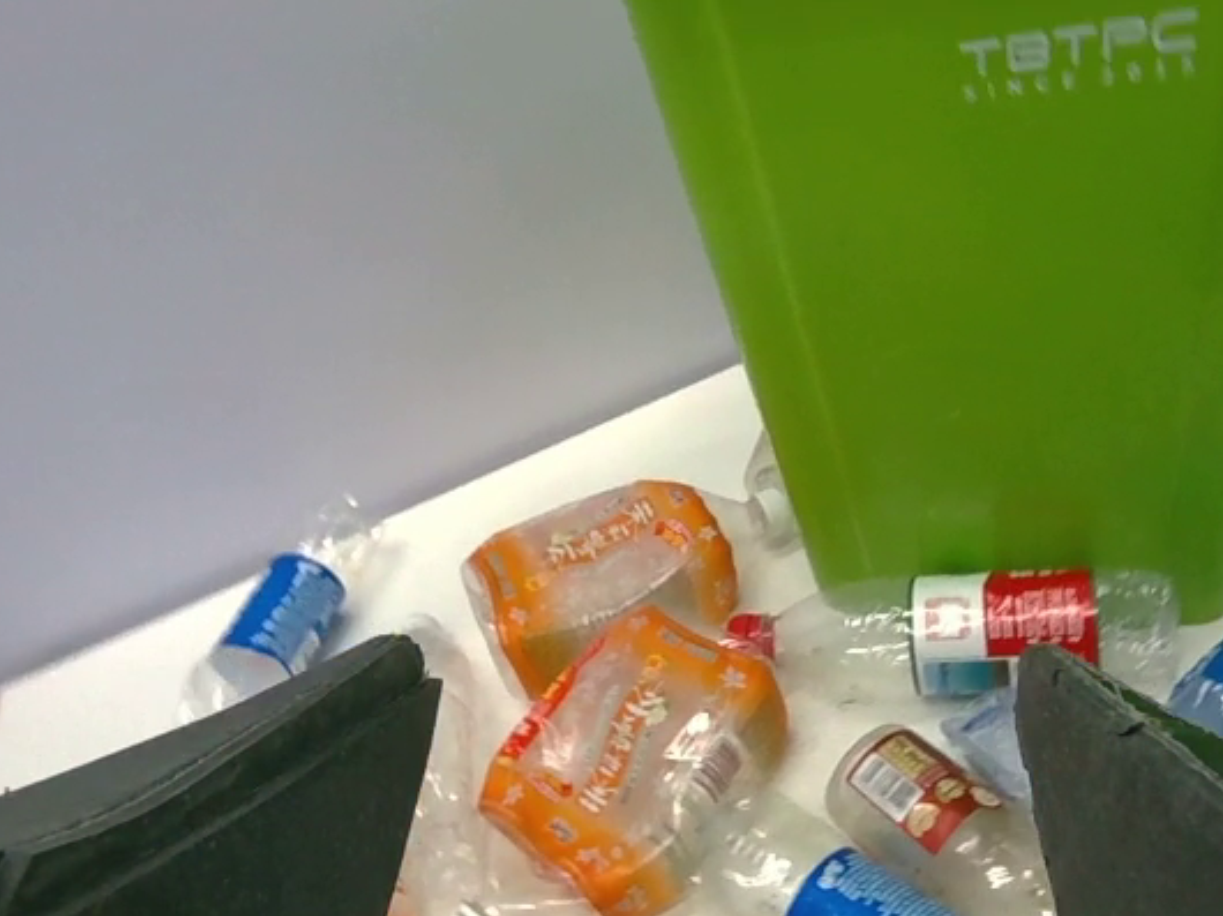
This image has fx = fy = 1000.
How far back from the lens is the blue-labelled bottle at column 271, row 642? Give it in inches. about 24.2 in
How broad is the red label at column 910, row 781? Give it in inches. about 1.4 in
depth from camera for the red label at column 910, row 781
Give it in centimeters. about 44.2 cm
